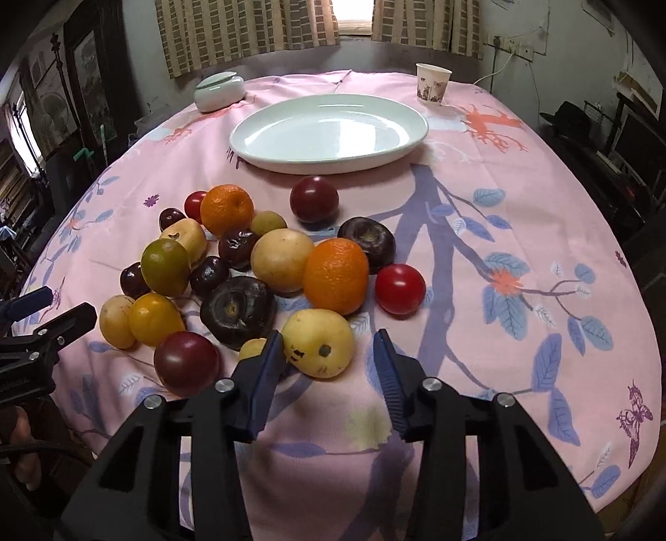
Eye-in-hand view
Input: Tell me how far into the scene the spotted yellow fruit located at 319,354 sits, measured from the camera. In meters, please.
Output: 0.118 meters
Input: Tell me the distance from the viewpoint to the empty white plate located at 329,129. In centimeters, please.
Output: 32.2 centimeters
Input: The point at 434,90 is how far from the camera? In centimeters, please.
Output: 37.7 centimeters
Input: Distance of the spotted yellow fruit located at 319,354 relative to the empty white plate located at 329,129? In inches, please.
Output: 12.4 inches
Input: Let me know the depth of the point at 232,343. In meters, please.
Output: 0.143 meters
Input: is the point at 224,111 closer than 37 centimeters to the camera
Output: no
